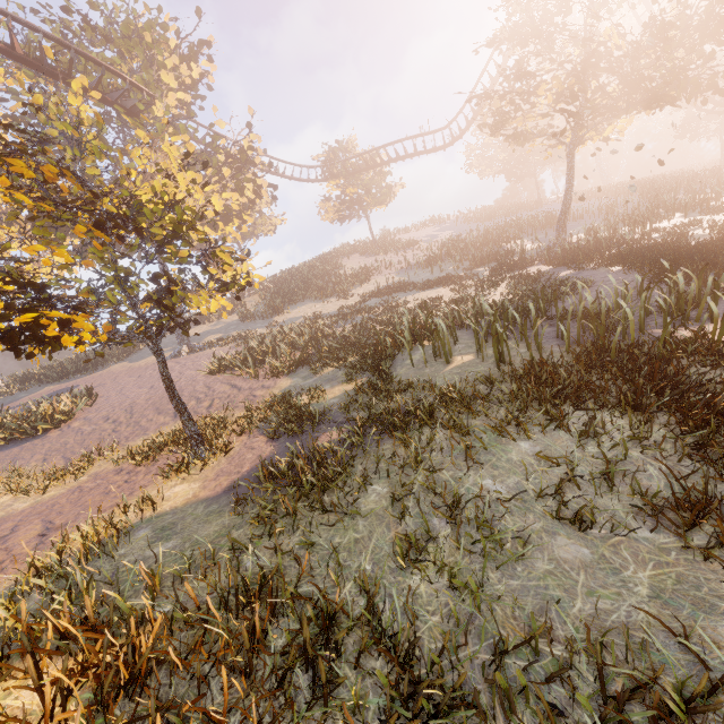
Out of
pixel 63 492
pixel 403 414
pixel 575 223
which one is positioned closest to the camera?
pixel 403 414

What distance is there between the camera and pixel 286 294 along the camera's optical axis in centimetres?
3344

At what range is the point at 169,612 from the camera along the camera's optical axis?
133 inches

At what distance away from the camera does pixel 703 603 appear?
9.20 feet

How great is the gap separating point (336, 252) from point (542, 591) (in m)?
43.8

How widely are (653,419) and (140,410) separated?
46.8 feet

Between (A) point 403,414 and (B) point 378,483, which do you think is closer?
(B) point 378,483

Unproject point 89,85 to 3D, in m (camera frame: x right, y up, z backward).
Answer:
(-12.58, 12.79, -16.73)

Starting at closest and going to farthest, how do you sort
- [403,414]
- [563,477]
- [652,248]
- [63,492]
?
[563,477], [403,414], [63,492], [652,248]

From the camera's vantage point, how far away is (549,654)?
8.81 ft

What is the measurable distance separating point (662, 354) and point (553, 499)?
3.86m

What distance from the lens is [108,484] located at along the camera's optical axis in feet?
26.1

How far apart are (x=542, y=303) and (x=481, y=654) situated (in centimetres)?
1002

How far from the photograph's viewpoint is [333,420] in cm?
761

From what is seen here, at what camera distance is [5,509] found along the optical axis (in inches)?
324

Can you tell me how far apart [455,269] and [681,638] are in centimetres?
2494

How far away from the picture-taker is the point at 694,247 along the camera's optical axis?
13.7 metres

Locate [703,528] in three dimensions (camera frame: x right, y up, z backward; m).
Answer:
(3.47, -1.70, -3.69)

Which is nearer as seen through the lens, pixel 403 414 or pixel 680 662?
pixel 680 662

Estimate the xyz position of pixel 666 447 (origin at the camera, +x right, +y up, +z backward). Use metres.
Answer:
(3.95, -1.11, -4.69)

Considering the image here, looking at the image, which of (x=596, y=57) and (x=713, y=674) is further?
(x=596, y=57)

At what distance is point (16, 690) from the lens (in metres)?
2.87

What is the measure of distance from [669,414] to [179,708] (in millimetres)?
6310
